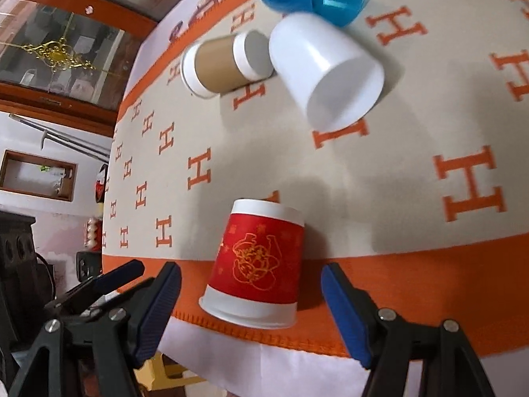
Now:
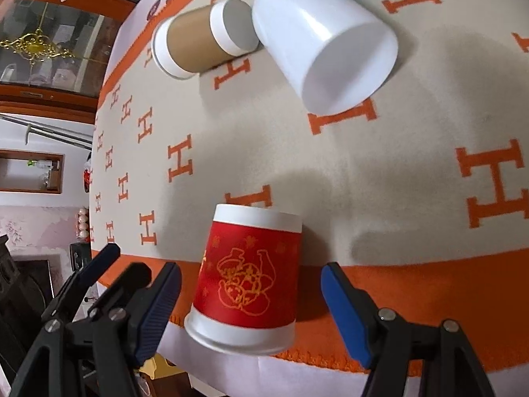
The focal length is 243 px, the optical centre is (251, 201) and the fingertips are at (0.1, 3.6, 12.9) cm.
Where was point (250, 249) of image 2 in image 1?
[261, 234]
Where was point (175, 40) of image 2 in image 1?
[201, 63]
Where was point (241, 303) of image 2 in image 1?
[252, 279]
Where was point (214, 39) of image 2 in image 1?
[236, 65]
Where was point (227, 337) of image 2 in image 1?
[238, 309]
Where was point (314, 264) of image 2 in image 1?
[315, 258]
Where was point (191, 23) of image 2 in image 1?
[216, 49]
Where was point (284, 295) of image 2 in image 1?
[288, 276]
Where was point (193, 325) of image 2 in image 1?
[208, 303]
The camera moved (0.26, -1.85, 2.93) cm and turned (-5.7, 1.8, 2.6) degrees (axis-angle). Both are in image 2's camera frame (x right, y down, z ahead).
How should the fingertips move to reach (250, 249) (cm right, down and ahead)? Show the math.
Match in image 1: (261, 234)
Lens distortion: small
Without the rotation = (261, 234) rotated by (5.7, -1.8, -2.6) degrees = (254, 209)
Disparity in y = 209 - 249 = -40 px
Pixels from centre = 209 - 201 = 8 px
Depth = (focal length × move down - pixels from centre × move ahead) / disparity = (243 × (-1.85) - 8 × 2.93) / (-40) = (-449.55 - 23.44) / (-40) = -472.99 / (-40) = 11.8 cm
Right of the camera = (x - centre x) × depth / focal length = (250 - 251) × 11.8 / 243 = 0.0 cm
Down from the camera = (y - centre y) × depth / focal length = (249 - 201) × 11.8 / 243 = 2.3 cm
Offset = (right, down, depth) - fingertips = (0.0, 2.3, 11.8) - (0.1, 3.6, 12.9) = (-0.1, -1.3, -1.1) cm
Would closing now pinch that exact spot? maybe
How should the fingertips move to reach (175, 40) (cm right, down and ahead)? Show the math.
Match in image 1: (201, 63)
Lens distortion: too large to triangulate
Depth by eye ≈ 17.1 cm
Right of the camera ≈ -6.7 cm
Down from the camera ≈ -14.1 cm
Offset = (right, down, depth) - fingertips = (-6.7, -14.1, 17.1) - (0.1, 3.6, 12.9) = (-6.8, -17.7, 4.2) cm
Would closing now pinch that exact spot? no
